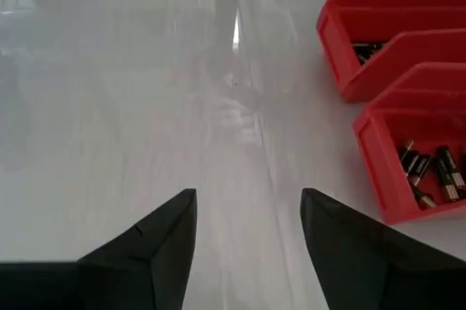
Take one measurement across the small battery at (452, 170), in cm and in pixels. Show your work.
Real span ≈ 4.2 cm
Edge pixels: (440, 146), (460, 187)
Span in pixels = √((460 - 440)² + (187 - 146)²) = 46 px
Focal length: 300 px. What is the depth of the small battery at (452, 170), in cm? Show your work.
Depth = focal length × real span / span in pixels = 300 × 4.2 / 46 = 27.4 cm
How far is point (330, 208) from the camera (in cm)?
8.7
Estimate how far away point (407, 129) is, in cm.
27.5
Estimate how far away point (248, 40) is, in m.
0.352
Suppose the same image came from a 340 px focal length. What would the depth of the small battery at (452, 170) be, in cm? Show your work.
Depth = focal length × real span / span in pixels = 340 × 4.2 / 46 = 31.0 cm
